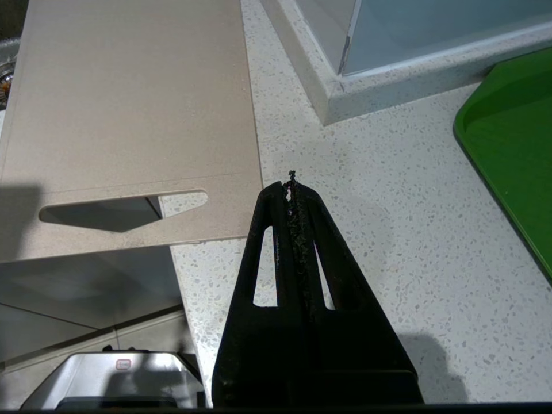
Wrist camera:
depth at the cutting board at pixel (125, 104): 15 inches
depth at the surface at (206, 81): 16 inches
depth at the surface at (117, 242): 13 inches
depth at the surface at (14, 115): 15 inches
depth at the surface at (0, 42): 26 inches
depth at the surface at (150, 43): 16 inches
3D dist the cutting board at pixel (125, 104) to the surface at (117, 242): 6 inches
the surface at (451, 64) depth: 15 inches
